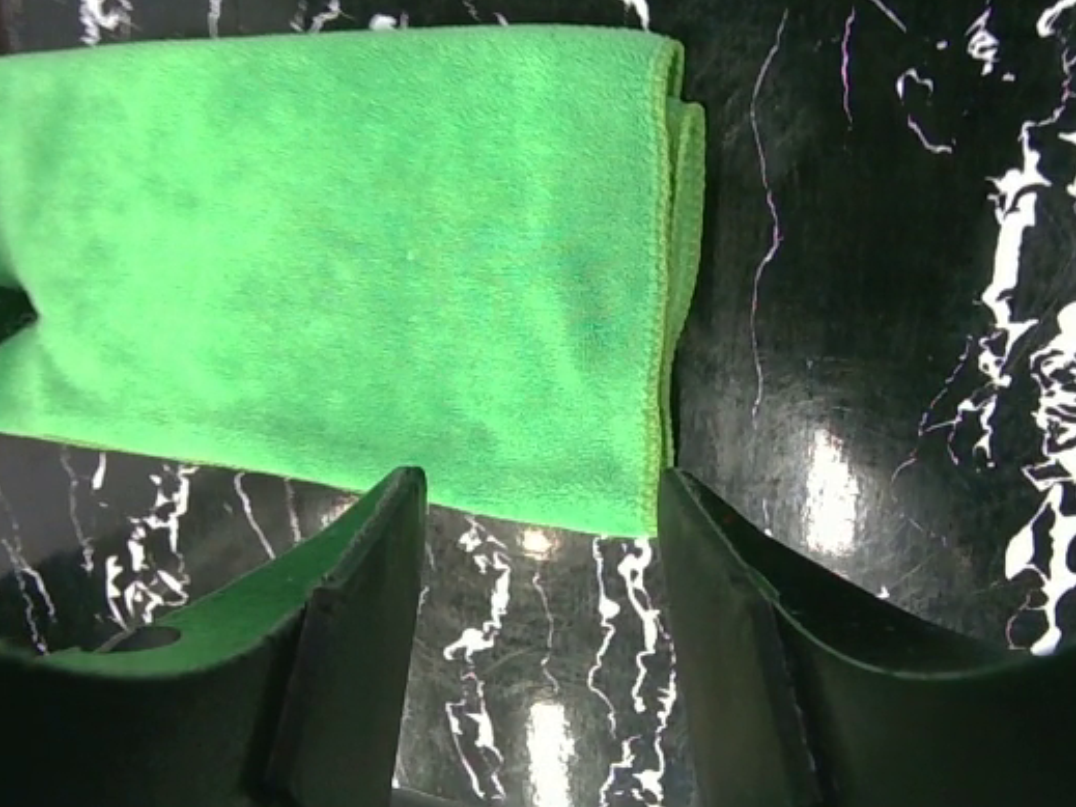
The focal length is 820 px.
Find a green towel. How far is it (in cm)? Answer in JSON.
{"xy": [341, 258], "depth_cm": 26.1}
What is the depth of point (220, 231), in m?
0.275
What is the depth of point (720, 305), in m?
0.235
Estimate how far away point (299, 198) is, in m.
0.261
